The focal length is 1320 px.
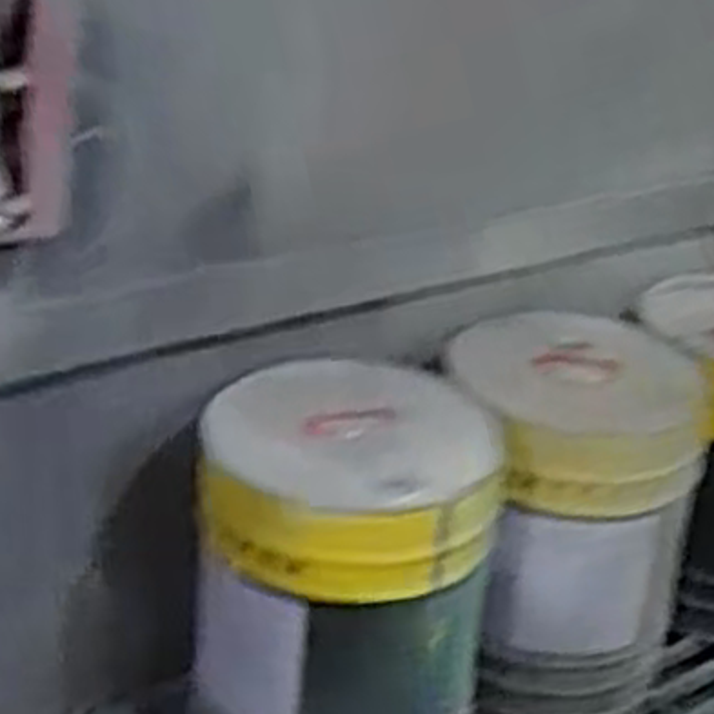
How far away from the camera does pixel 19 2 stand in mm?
870

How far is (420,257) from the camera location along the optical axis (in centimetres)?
130.3

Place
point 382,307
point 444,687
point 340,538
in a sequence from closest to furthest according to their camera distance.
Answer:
point 340,538 < point 444,687 < point 382,307

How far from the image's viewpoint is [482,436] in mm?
1181

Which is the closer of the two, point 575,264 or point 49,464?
point 49,464

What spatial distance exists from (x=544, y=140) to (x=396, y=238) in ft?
0.770

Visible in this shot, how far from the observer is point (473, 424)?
3.941 ft

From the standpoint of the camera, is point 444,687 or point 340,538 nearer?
point 340,538

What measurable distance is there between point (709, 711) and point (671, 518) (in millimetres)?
241

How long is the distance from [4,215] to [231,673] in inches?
17.35

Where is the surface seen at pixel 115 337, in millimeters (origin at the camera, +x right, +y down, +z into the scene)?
(-209, -18, 1153)

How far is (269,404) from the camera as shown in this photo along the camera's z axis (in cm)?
118.3

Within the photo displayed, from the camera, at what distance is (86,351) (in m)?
1.141

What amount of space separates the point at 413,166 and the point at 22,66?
1.410 ft

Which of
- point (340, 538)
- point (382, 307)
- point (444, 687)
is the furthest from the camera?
point (382, 307)

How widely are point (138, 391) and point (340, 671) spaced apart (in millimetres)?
308

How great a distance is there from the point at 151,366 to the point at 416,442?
0.250 meters

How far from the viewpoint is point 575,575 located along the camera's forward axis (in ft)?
4.492

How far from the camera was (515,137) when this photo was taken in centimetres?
132.0

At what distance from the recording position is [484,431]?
3.899ft

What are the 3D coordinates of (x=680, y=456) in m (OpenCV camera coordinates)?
(0.305, 0.094, 1.232)

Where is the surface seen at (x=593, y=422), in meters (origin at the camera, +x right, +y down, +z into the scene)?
(0.217, 0.060, 1.205)

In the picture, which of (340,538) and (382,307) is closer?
(340,538)
